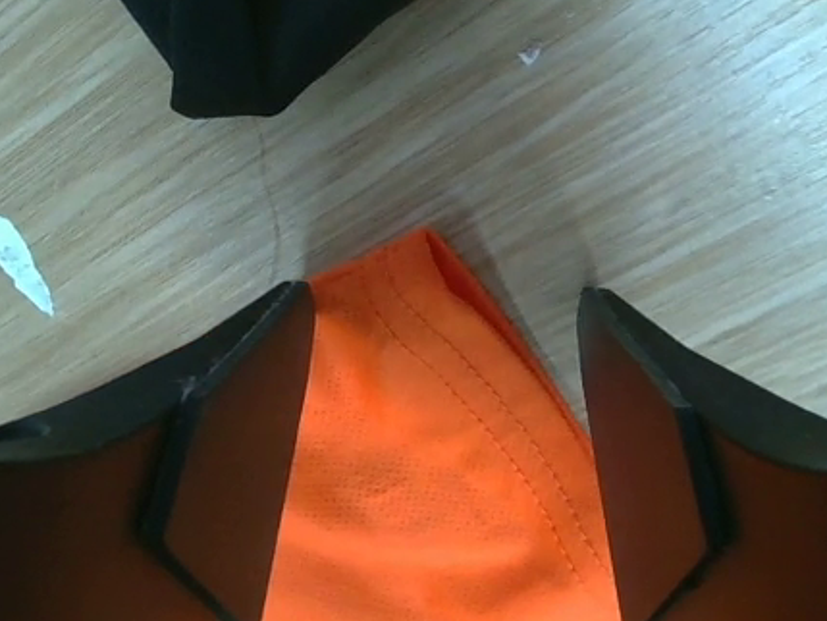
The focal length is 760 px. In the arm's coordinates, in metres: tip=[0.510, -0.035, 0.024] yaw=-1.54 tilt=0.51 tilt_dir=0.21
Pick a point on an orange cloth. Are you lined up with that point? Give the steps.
Orange cloth: at (444, 548)
Where the gripper would land: (441, 292)
Gap right in the image: about 0.001 m
Gap up in the image: about -0.068 m
Image right, in the arm's axes = (cos(yaw), sin(yaw)) = (cos(-1.54), sin(-1.54)) = (0.031, -1.000)
Image up, in the arm's axes = (-sin(yaw), cos(yaw)) = (1.000, 0.031)
Move = gap right * image right + gap up * image up = 0.001 * (0.031, -1.000) + (-0.068) * (1.000, 0.031) = (-0.068, -0.003) m
Goal = tip + move = (0.510, -0.035) + (-0.068, -0.003) = (0.442, -0.038) m
Distance to move = sqrt((-0.068)^2 + (-0.003)^2) = 0.068 m
Lined up (within 0.02 m)? 0.068 >= 0.02, so no
